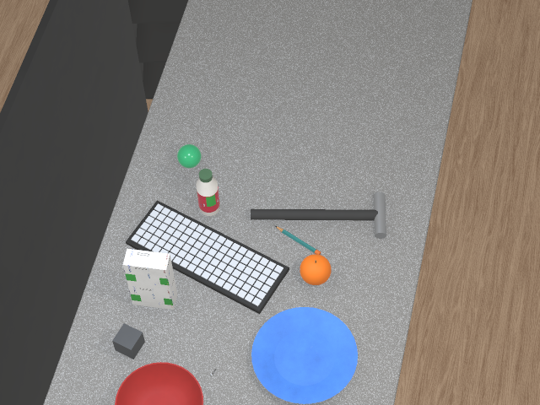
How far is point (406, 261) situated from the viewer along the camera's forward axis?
272.4 cm

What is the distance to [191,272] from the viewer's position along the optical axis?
270.6 cm

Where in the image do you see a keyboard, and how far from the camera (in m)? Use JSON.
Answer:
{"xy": [209, 256], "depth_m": 2.724}

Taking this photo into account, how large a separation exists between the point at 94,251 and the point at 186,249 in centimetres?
95.8

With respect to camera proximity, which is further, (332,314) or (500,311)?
(500,311)

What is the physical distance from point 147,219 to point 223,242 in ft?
0.615

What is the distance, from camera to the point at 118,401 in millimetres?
2518

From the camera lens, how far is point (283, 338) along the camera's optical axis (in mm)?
2625

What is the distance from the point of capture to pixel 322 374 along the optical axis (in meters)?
2.578

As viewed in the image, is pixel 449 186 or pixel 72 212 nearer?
pixel 72 212

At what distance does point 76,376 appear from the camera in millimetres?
2592

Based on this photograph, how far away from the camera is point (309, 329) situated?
2634mm

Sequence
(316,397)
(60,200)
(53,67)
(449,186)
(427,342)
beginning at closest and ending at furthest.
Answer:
(316,397)
(53,67)
(60,200)
(427,342)
(449,186)

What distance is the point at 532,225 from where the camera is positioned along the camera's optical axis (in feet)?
12.329

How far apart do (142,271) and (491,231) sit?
60.78 inches

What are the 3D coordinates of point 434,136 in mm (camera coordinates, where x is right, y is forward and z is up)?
(398, 2908, 160)

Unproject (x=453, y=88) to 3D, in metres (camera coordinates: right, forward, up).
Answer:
(0.454, 2.984, 0.283)

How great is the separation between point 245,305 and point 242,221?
22.4cm

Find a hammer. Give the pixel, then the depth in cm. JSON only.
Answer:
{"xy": [331, 214], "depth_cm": 276.8}
